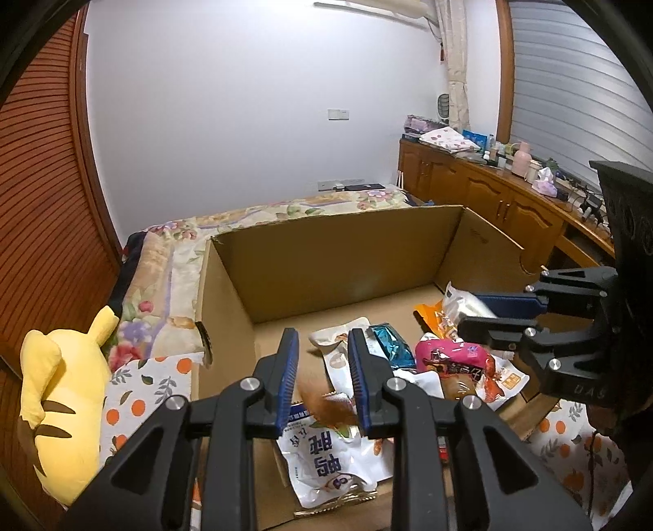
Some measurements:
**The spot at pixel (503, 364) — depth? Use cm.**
Approximately 21.1 cm.

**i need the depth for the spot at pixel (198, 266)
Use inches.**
Approximately 32.2 in.

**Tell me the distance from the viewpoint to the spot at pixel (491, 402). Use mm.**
Approximately 180 mm.

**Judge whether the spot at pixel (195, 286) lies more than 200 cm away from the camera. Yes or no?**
No.

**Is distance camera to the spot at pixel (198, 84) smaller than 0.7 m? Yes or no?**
No.

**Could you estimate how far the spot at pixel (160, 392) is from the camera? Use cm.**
Approximately 20.4 cm.

